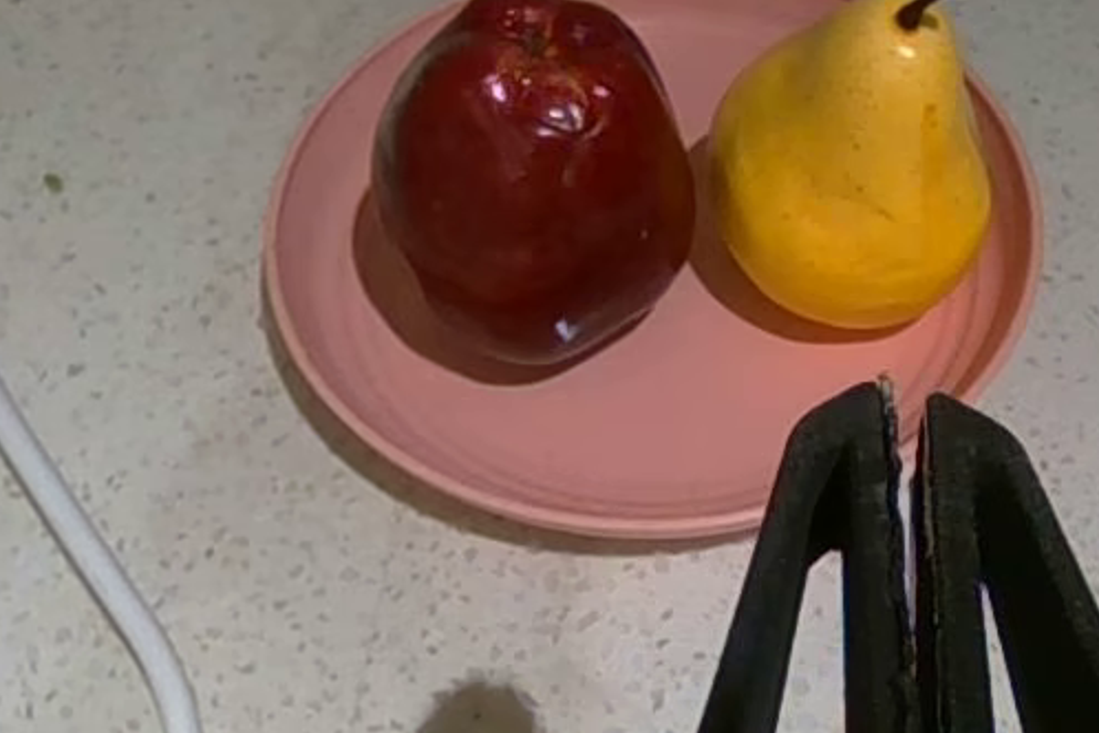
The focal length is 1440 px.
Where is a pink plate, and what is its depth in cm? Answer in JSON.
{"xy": [621, 447], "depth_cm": 33.2}
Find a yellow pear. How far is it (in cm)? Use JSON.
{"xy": [846, 142], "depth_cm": 31.1}
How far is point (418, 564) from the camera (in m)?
0.32
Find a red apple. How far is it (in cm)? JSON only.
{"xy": [532, 182], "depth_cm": 28.8}
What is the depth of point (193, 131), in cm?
38.4
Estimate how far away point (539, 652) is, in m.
0.31
